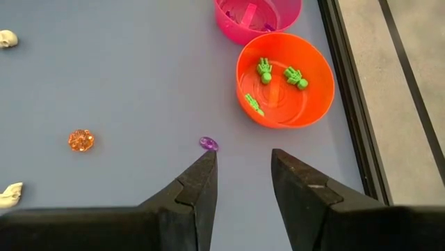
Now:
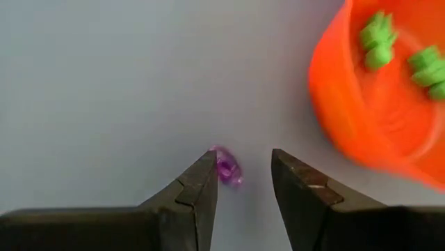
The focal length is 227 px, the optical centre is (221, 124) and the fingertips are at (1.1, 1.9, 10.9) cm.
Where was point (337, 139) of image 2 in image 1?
[254, 119]
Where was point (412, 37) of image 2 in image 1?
[281, 63]
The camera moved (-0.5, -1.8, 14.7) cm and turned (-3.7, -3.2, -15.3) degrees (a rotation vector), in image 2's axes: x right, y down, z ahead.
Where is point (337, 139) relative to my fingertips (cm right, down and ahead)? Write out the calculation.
Match in image 1: (254, 119)
Lens distortion: small
Corrected for the turn = (254, 119) rotated by (3.7, 3.2, 15.3) degrees = (269, 115)
Parallax in x = 269 - 337 = -68 px
Pixels from centre = 269 - 221 = 48 px
Depth = (focal length × move right - pixels from centre × move ahead) / parallax = (227 × (-0.5) - 48 × 14.7) / (-68) = (-113.5 - 705.6) / (-68) = -819.1 / (-68) = 12.0 cm
Right of the camera = (x - centre x) × depth / focal length = (337 - 221) × 12.0 / 227 = 6.1 cm
Down from the camera = (y - centre y) × depth / focal length = (139 - 124) × 12.0 / 227 = 0.8 cm
From the fingertips = (right, down, depth) - fingertips = (6.1, 0.8, 12.0) - (1.1, 1.9, 10.9) = (5.0, -1.1, 1.1) cm
If I closed now, would that point be between the fingertips? no
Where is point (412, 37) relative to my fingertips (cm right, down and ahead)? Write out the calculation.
Match in image 1: (281, 63)
Lens distortion: small
Corrected for the turn = (281, 63) rotated by (3.7, 3.2, 15.3) degrees = (312, 66)
Parallax in x = 312 - 412 = -100 px
Pixels from centre = 312 - 221 = 91 px
Depth = (focal length × move right - pixels from centre × move ahead) / parallax = (227 × (-0.5) - 91 × 14.7) / (-100) = (-113.5 - 1337.7) / (-100) = -1451.2 / (-100) = 14.5 cm
Right of the camera ≈ 12.4 cm
Down from the camera ≈ -5.6 cm
From the fingertips = (right, down, depth) - fingertips = (12.4, -5.6, 14.5) - (1.1, 1.9, 10.9) = (11.3, -7.5, 3.6) cm
If I closed now, would that point be between the fingertips? no
